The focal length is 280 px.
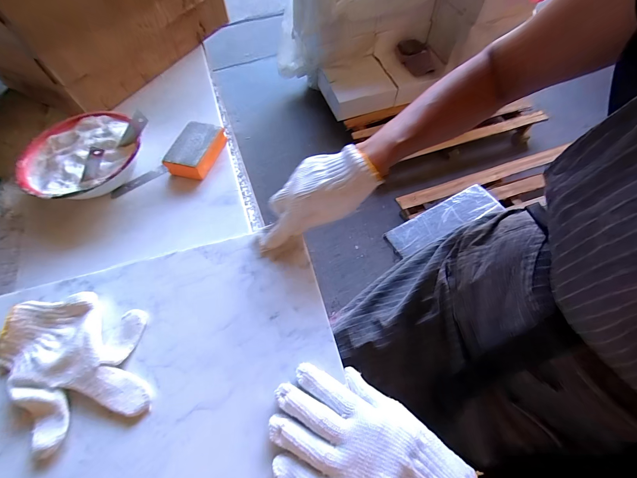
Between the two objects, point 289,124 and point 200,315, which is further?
point 289,124

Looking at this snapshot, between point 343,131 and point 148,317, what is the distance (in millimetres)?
1475

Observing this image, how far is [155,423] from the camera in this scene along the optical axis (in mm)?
272

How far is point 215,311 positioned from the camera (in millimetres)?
328

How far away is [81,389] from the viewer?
0.901ft

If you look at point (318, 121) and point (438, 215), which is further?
point (318, 121)

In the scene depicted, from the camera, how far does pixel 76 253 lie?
0.39 m

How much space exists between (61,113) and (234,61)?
1606mm

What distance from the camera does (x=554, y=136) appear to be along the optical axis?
1.43 metres

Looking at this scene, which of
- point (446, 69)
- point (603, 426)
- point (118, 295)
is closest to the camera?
point (603, 426)

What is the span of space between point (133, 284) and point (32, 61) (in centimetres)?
38.9

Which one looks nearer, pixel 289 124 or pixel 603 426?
pixel 603 426

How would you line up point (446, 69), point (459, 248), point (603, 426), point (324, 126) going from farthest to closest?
point (324, 126)
point (446, 69)
point (459, 248)
point (603, 426)

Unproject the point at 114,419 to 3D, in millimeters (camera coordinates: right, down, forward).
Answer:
(-193, 170, 269)

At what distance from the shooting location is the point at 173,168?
1.419 ft

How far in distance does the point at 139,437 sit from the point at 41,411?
3.71 inches

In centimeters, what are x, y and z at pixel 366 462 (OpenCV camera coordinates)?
(3.9, 18.0, 22.9)

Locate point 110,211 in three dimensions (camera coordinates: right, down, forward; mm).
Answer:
(-306, -41, 418)

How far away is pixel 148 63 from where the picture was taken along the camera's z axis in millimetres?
554

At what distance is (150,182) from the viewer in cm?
44.6

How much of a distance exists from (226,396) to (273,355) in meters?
0.06

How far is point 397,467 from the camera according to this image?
226 mm

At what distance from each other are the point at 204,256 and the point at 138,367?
0.14 m
